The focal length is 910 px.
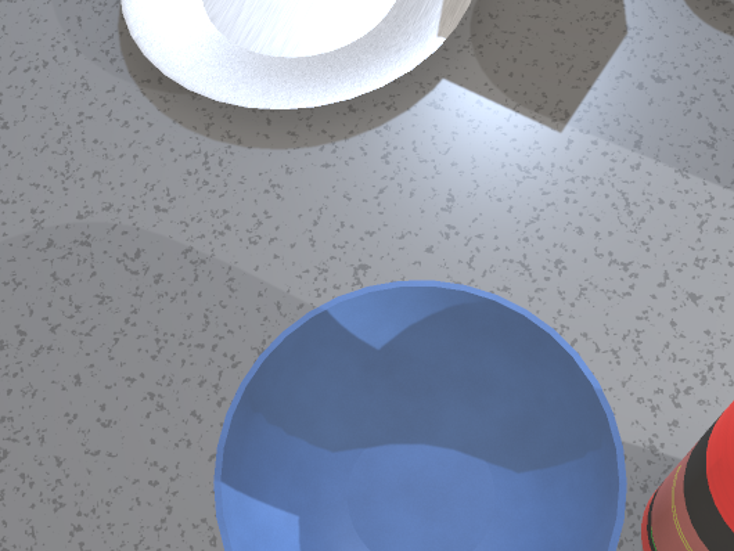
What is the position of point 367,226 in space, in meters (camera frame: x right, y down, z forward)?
(0.000, -0.027, 0.499)

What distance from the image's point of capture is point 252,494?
1.324ft

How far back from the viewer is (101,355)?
47.9 centimetres

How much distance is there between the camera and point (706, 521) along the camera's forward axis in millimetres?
315

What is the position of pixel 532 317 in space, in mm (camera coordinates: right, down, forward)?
(73, 19, 403)

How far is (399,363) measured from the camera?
44.2 centimetres

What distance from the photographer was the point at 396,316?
0.429 meters

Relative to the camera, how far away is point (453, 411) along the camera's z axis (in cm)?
44.3

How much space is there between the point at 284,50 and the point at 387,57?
66 millimetres

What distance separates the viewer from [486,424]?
438 millimetres

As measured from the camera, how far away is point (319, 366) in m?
0.431

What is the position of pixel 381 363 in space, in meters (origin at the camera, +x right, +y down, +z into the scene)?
(0.007, 0.043, 0.441)

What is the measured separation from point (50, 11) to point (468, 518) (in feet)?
1.357

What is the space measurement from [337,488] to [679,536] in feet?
0.514

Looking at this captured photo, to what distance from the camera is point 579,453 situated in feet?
1.317
